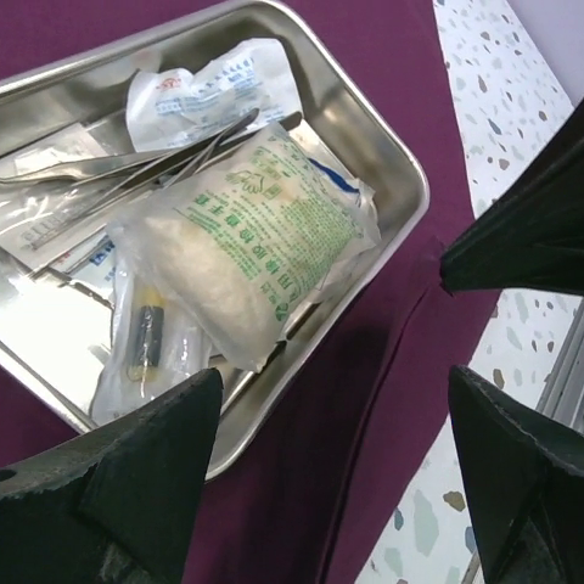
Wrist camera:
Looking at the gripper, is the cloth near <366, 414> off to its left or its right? Right.
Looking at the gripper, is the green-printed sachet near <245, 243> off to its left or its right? Left.
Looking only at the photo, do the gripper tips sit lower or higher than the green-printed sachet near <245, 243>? Lower.
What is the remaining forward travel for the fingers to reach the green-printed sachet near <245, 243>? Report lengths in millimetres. 78 millimetres.
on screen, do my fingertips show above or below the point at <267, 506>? Above.
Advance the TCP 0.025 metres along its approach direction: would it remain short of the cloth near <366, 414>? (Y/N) Y.
